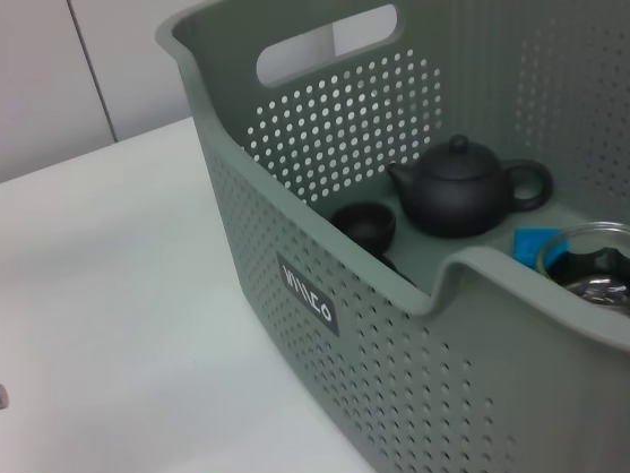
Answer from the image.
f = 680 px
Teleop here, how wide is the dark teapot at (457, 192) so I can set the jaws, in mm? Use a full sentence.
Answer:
To fit around the dark teapot at (457, 192), the fingers should spread 94 mm.
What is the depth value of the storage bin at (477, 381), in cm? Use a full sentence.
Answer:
The z-distance from the camera to the storage bin at (477, 381) is 22.8 cm.
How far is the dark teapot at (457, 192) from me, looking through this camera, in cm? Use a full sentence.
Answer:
The dark teapot at (457, 192) appears at a camera distance of 48.4 cm.
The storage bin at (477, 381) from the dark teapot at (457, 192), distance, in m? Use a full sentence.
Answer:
The vector from the storage bin at (477, 381) to the dark teapot at (457, 192) has a length of 0.280 m.
